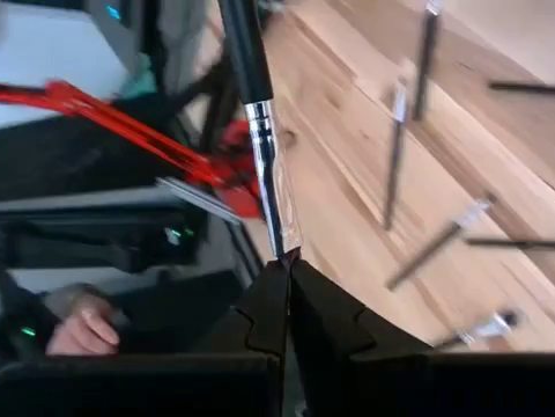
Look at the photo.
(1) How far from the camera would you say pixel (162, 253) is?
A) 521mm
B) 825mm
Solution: B
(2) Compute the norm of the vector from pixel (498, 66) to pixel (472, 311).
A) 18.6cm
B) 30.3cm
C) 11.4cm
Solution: A
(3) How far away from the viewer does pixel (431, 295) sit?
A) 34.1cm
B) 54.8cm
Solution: A
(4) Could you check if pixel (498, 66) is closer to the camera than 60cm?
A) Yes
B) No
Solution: A
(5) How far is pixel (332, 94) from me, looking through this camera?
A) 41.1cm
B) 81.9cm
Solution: A
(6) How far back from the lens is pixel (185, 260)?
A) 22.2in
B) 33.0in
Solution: B
